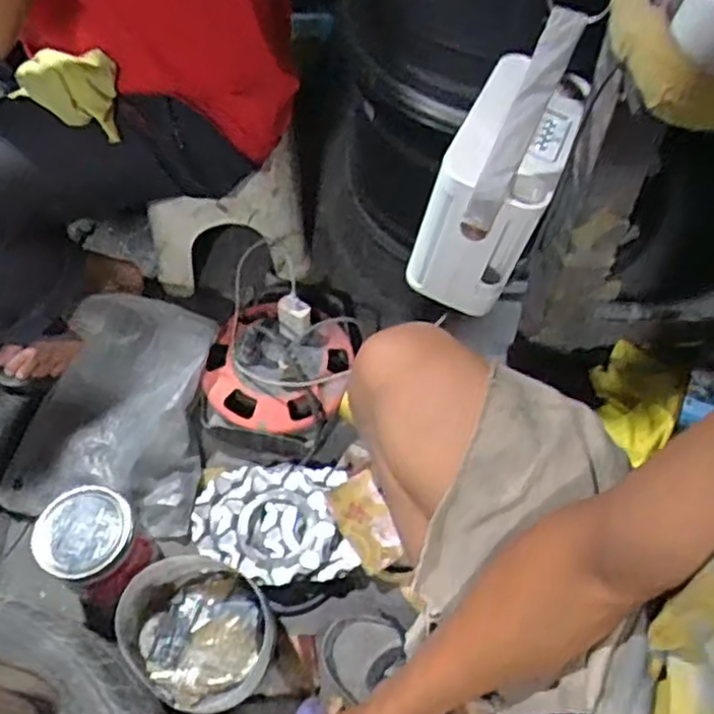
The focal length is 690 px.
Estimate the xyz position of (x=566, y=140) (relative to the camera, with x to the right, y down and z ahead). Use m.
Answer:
(0.187, -0.193, 0.610)

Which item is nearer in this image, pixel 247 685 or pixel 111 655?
pixel 111 655

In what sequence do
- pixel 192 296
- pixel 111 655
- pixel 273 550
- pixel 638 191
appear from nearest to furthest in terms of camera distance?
pixel 638 191 < pixel 111 655 < pixel 273 550 < pixel 192 296

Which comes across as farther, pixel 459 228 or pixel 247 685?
pixel 247 685

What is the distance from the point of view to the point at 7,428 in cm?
93.7

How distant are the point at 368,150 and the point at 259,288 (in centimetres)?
26.6

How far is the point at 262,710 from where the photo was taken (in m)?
0.75

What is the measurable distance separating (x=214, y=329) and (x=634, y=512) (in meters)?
0.59

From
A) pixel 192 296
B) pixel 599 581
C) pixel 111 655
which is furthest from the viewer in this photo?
pixel 192 296

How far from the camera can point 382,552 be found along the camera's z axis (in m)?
0.81

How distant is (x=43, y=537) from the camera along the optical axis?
0.73 meters

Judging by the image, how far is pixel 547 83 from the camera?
1.742 feet

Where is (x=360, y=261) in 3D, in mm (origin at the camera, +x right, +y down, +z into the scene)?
(5, -149, 1071)

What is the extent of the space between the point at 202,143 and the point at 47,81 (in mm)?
165

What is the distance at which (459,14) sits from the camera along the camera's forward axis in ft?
2.73

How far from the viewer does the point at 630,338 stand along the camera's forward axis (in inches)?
30.64

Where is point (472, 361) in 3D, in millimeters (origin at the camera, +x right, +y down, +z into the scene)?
(97, 3, 572)

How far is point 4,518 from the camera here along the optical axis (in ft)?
2.86

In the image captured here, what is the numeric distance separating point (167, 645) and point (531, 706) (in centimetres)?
42.4

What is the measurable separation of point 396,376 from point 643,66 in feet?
0.92

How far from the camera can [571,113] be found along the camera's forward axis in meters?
0.63

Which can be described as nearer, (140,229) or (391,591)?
(391,591)

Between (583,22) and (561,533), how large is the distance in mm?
379
